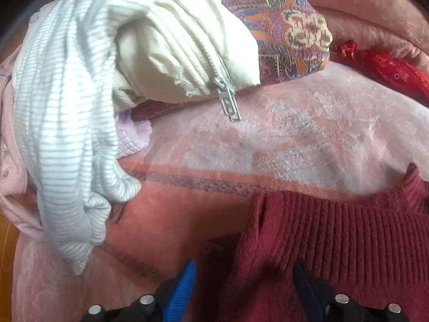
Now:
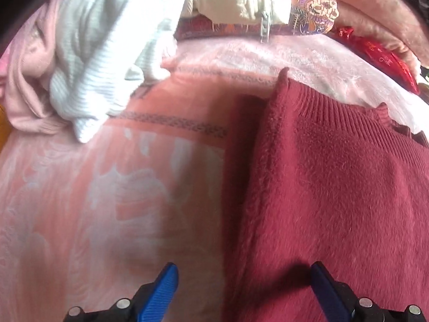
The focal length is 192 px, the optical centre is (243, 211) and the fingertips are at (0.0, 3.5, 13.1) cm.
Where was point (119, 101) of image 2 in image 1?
[95, 234]
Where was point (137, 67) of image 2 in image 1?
[97, 194]
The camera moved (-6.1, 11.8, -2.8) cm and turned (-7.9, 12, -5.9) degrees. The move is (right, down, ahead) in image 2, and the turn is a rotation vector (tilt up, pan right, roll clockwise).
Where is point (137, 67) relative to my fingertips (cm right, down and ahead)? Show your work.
Same point in image 1: (97, 194)
Lens distortion: large, but it mostly cancels out here
Without the rotation = (97, 194) rotated by (7.9, -12, 5.9) degrees = (19, 138)
Parallax in x = 19 - 137 = -118 px
Pixels from centre = 19 - 243 = -224 px
Depth = (focal length × move right - pixels from centre × move ahead) / parallax = (192 × (-6.1) - (-224) × (-2.8)) / (-118) = (-1171.2 - 627.2) / (-118) = -1798.4 / (-118) = 15.2 cm
Right of the camera ≈ -12.4 cm
Down from the camera ≈ -17.0 cm
From the fingertips = (right, down, depth) - fingertips = (-12.4, -17.0, 15.2) - (0.0, 3.5, 13.1) = (-12.4, -20.5, 2.1) cm
Is that point where the fingertips would close? no
